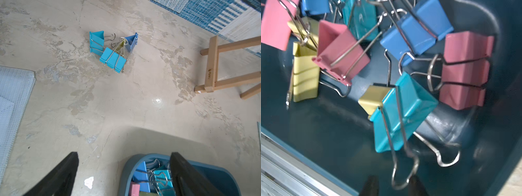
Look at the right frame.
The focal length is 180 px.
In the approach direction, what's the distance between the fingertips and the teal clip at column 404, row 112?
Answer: 0.043 meters
